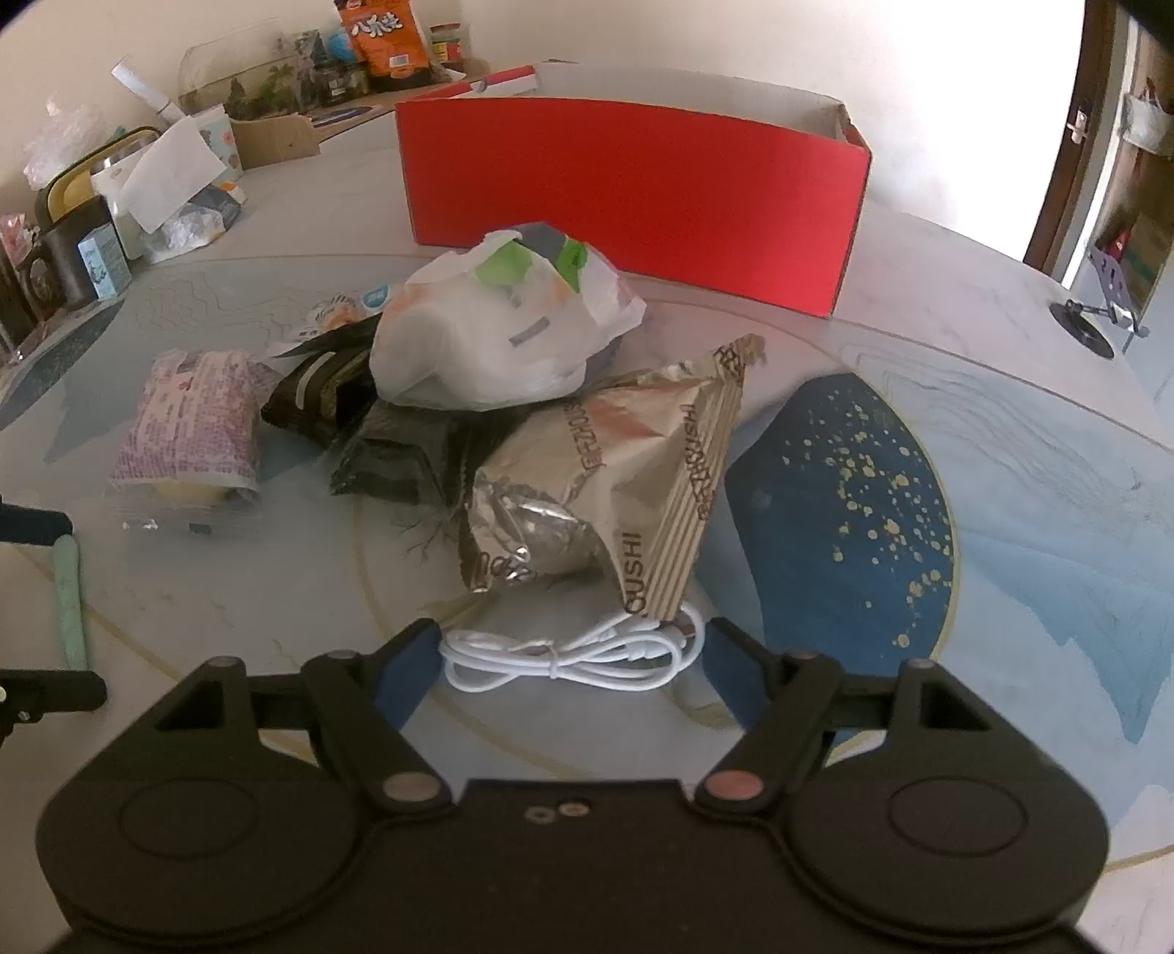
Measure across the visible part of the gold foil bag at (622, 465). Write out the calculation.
Physical size ≈ 5.9 cm
Edges: (515, 430), (713, 495)
Size in pixels = √((713 − 515)² + (495 − 430)²) = 208 px
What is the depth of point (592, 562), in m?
0.15
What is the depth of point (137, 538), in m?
0.17
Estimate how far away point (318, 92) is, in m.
0.72
